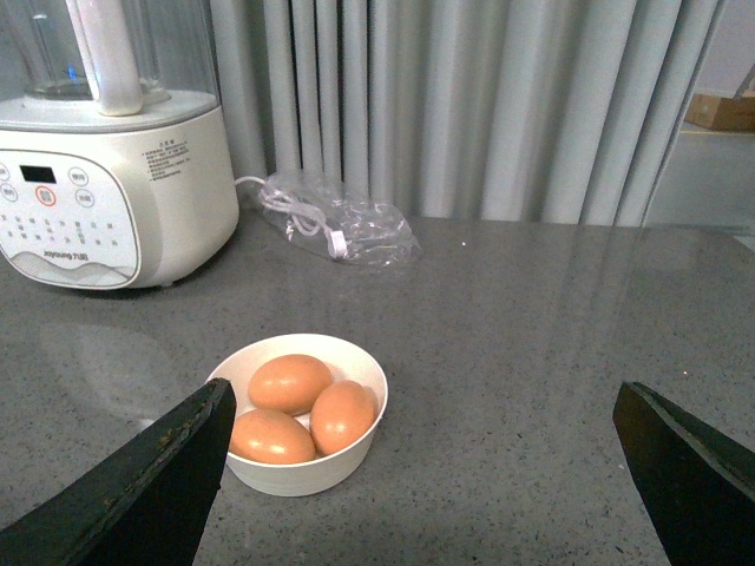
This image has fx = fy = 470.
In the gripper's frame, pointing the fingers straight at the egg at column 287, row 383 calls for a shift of 7.0 cm left and 14.4 cm down.
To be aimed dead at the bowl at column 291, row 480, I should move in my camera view down.
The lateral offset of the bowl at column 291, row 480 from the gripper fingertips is 5.7 cm left.
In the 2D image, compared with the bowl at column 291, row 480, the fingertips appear higher.
